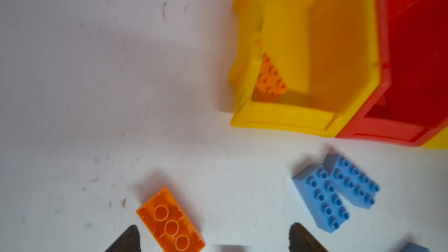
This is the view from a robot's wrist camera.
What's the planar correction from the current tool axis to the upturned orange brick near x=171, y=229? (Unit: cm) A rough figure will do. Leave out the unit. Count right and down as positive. (-4, 7)
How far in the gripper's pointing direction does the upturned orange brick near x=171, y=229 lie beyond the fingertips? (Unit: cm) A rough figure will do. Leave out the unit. 5
